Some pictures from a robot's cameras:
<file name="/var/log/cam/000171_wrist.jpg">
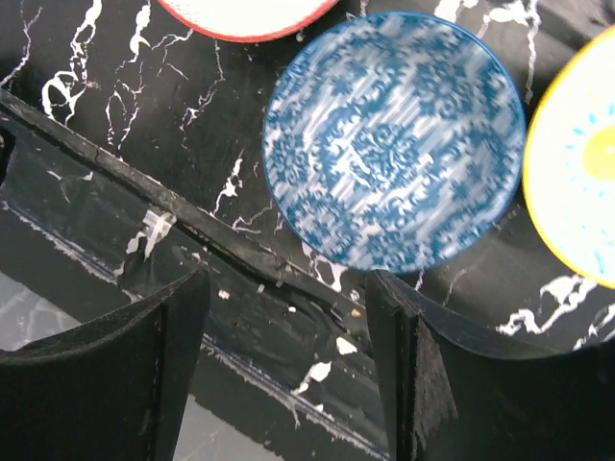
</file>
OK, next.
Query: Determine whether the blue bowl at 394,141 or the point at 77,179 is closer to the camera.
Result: blue bowl at 394,141
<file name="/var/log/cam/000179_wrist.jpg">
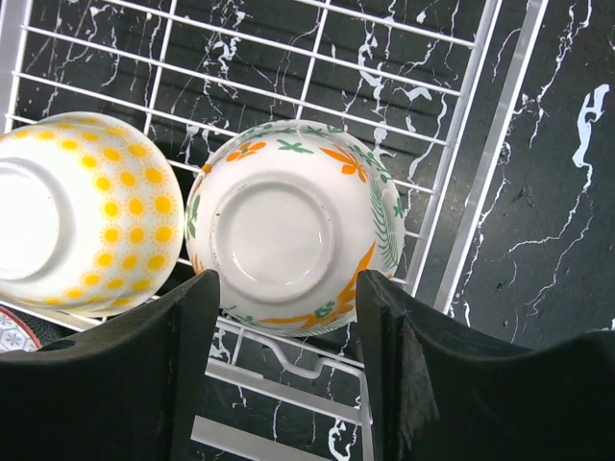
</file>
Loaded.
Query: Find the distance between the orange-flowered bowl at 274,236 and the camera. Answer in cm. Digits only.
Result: 16.3
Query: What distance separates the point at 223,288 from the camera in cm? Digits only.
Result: 16.9
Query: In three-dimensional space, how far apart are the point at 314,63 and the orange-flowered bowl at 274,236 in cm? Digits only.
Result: 14.4
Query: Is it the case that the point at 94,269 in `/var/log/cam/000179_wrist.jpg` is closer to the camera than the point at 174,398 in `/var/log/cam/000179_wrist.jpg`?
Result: No.
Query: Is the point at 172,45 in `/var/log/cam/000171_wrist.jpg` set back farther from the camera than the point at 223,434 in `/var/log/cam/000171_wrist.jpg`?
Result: No.
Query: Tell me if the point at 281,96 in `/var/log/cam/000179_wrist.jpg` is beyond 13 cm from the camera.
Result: Yes.
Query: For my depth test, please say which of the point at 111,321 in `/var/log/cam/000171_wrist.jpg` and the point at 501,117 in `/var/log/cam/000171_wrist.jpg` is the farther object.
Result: point at 501,117 in `/var/log/cam/000171_wrist.jpg`
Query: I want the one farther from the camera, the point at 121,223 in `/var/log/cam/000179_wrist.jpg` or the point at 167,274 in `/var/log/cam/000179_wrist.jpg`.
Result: point at 167,274 in `/var/log/cam/000179_wrist.jpg`
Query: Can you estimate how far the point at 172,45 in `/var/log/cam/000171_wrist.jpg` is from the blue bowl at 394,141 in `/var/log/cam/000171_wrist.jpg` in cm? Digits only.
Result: 15.0
